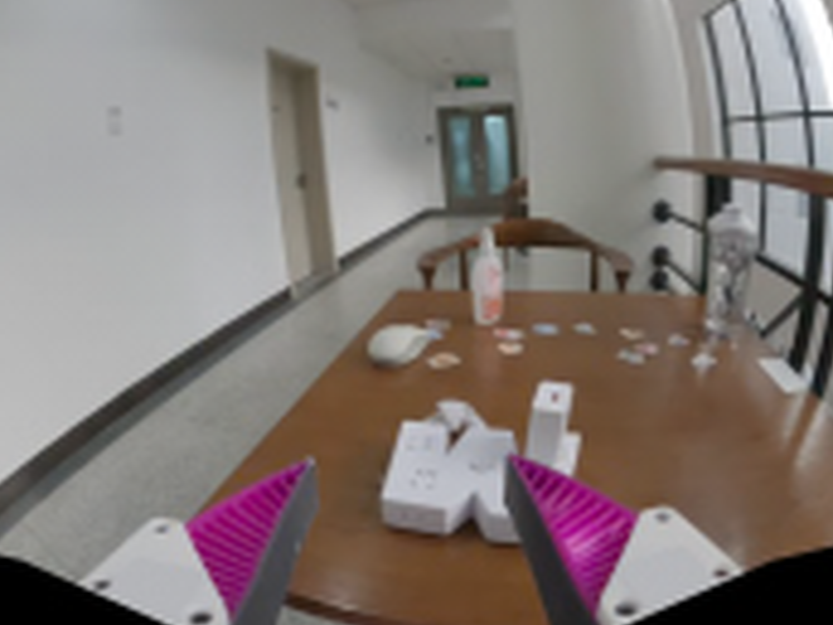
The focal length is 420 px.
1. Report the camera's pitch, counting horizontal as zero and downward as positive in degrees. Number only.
20
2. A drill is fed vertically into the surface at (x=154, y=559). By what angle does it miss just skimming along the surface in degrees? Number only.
75
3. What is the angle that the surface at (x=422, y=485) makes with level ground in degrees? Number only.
2
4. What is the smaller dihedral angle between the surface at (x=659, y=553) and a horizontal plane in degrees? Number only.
14
